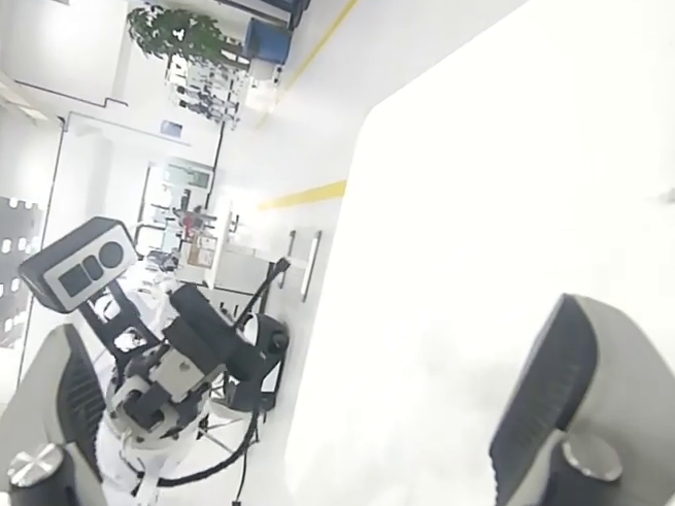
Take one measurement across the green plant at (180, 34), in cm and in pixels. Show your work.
Physical size ≈ 116.3 cm
Edges: (127, 28), (233, 40)
Size in pixels = √((233 − 127)² + (40 − 28)²) = 107 px
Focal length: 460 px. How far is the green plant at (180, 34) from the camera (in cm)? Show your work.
Depth = focal length × physical size / size in pixels = 460 × 116.3 / 107 = 500.0 cm
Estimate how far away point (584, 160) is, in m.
0.290
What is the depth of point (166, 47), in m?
5.136
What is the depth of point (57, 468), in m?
0.078
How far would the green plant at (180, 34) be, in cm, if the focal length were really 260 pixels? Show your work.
Depth = focal length × physical size / size in pixels = 260 × 116.3 / 107 = 282.6 cm
